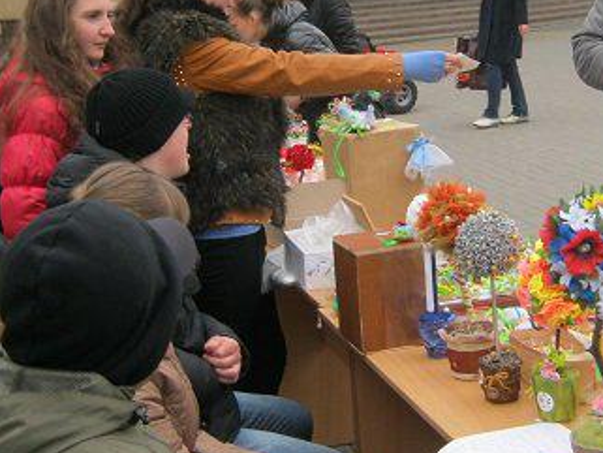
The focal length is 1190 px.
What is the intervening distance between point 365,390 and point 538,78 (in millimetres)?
12913

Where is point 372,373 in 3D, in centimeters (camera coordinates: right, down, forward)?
(21, 43, 351)

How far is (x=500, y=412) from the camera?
2735 millimetres

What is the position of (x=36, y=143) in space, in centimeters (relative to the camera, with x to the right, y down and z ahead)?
(-77, -24, 353)

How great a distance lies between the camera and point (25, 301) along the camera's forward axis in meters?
1.78

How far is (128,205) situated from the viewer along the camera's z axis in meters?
2.70

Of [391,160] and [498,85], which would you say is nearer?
[391,160]

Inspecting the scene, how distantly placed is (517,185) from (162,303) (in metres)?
7.37

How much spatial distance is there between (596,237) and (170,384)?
3.07 ft

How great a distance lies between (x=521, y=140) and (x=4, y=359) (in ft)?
31.4

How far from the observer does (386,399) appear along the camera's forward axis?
361cm

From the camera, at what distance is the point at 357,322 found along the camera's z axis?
3.28 metres

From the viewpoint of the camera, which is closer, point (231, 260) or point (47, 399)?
point (47, 399)

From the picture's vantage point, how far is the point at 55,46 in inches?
144

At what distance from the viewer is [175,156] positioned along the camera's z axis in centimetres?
321

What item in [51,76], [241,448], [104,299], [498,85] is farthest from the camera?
[498,85]

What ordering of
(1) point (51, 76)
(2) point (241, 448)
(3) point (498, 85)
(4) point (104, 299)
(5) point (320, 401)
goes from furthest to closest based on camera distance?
(3) point (498, 85), (5) point (320, 401), (1) point (51, 76), (2) point (241, 448), (4) point (104, 299)

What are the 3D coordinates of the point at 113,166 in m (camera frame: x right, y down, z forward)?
(-0.44, -0.14, 2.82)

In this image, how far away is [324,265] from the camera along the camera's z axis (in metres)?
3.99

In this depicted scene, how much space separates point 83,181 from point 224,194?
0.79 m

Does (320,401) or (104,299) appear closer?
(104,299)

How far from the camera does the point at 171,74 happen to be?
372 cm

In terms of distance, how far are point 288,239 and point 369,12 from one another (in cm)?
1848
